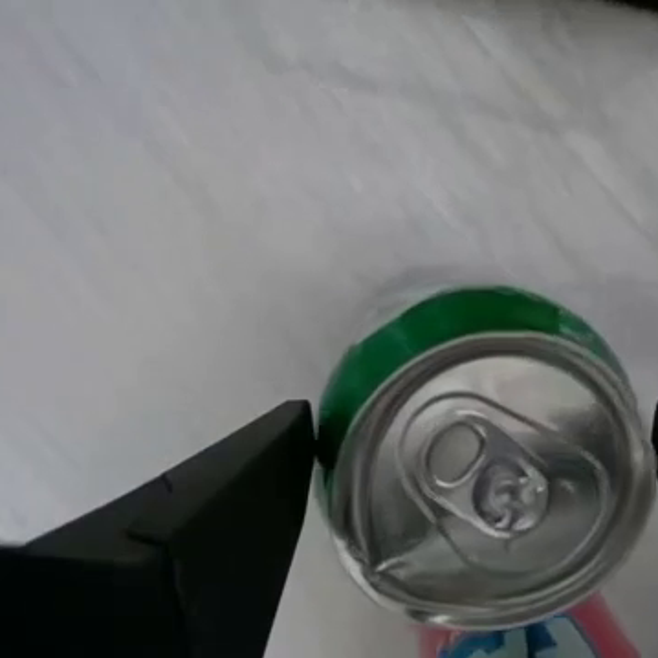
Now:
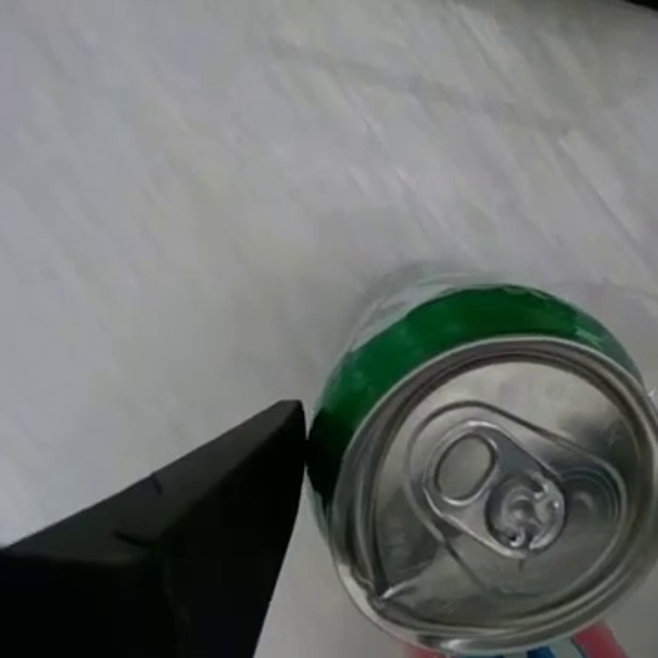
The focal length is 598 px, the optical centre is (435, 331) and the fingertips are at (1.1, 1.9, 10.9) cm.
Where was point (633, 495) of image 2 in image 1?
[614, 483]
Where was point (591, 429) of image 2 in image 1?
[573, 420]
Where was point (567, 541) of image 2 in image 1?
[551, 524]
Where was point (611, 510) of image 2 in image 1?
[593, 496]
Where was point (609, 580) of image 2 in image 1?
[592, 562]
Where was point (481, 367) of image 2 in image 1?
[469, 361]
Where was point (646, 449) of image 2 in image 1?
[625, 440]
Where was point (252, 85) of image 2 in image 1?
[253, 101]
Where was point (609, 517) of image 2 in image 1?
[591, 503]
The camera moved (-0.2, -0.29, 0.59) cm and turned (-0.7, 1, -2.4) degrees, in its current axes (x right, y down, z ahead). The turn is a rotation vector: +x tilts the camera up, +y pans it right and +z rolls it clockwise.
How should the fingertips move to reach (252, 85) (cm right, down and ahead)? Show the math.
Same point in image 1: (253, 101)
Lens distortion: small
Without the rotation = (253, 101) rotated by (0.7, -1, 2.4) degrees = (251, 84)
Parallax in x = 251 − 252 = -1 px, too small to triangulate
Estimated depth ≈ 19.5 cm
Right of the camera ≈ -6.1 cm
Down from the camera ≈ -8.1 cm
Offset = (right, down, depth) − fingertips = (-6.1, -8.1, 19.5) − (1.1, 1.9, 10.9) = (-7.2, -10.0, 8.6) cm
Would closing now pinch that exact spot? no
